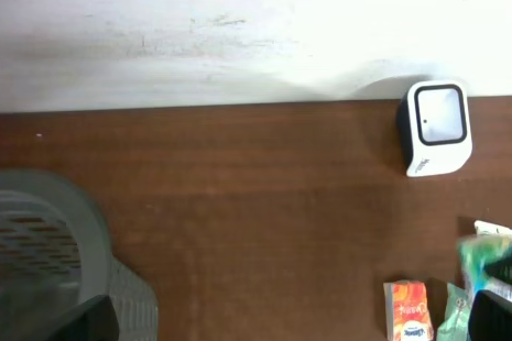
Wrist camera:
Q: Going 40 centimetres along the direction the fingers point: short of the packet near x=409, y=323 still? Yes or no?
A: No
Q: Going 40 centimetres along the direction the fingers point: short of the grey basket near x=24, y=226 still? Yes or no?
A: No
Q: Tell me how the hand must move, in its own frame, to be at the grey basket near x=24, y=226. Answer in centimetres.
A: 21.5 left, then 7.9 down, then 16.7 forward
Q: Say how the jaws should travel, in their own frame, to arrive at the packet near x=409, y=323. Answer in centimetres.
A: 14.5 right, then 28.8 down, then 26.4 forward
